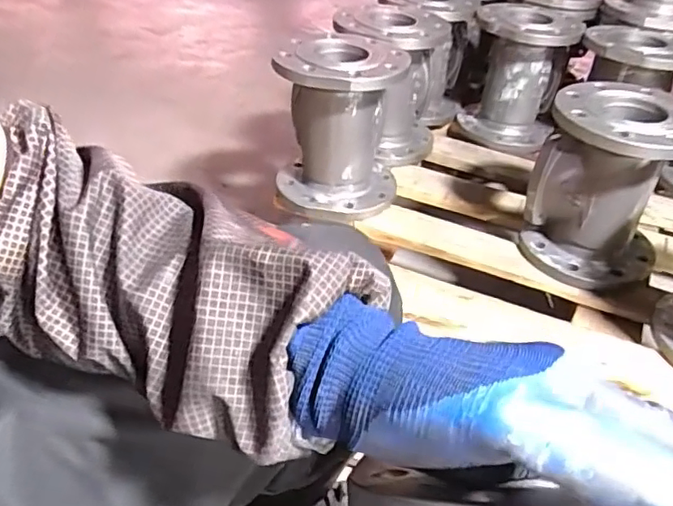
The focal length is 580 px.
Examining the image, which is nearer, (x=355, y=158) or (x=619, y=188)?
(x=619, y=188)

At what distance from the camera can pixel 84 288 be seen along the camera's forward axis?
0.255 meters

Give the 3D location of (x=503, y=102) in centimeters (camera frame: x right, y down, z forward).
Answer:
(32.2, -28.5, 110.0)

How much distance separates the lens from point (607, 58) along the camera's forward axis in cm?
93.0

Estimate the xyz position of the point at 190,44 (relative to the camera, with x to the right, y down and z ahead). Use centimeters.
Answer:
(-47.0, -67.7, 195.5)

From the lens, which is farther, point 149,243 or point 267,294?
point 149,243

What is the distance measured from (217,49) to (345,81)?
136.3cm

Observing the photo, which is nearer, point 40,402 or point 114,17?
point 40,402

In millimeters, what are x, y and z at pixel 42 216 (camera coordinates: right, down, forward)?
(-129, -16, 263)

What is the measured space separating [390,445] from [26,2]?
8.522ft

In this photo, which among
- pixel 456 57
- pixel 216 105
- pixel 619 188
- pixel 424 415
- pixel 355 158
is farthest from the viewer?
pixel 216 105

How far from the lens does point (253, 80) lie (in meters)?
1.747

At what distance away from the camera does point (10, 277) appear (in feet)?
0.880

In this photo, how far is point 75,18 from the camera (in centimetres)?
220.9

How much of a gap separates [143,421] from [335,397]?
125mm

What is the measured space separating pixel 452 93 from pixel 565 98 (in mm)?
586

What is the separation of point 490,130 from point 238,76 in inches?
36.67

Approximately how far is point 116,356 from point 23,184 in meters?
0.085

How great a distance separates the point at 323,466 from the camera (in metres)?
0.361

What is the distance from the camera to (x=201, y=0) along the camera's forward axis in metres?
2.237

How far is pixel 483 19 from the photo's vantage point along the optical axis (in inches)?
40.66

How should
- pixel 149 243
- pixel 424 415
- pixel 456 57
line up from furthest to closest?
pixel 456 57 > pixel 149 243 > pixel 424 415

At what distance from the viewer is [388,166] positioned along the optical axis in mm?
1027
